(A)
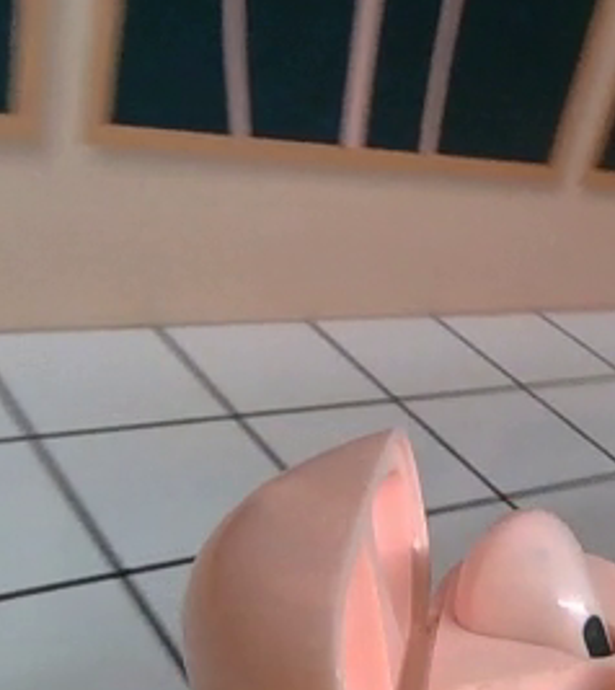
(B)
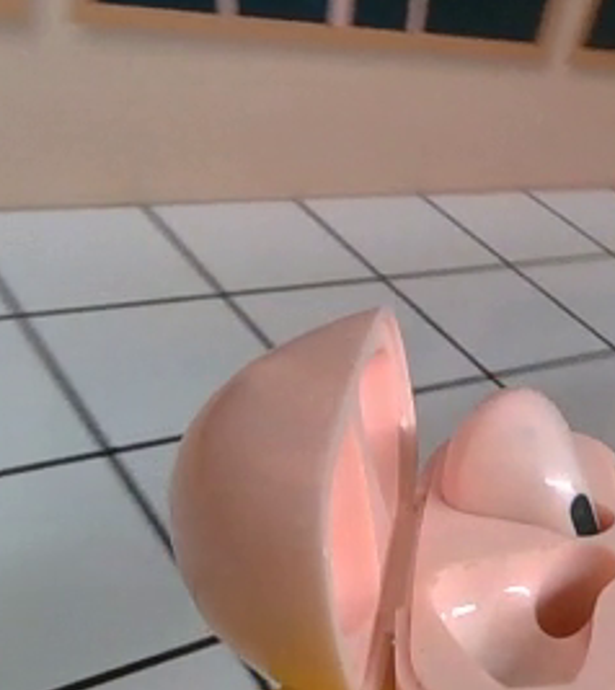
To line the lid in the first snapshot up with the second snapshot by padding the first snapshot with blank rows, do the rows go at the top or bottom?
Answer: bottom
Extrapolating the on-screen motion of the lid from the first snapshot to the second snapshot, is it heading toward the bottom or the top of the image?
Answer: the top
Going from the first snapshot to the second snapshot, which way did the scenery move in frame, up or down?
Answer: up
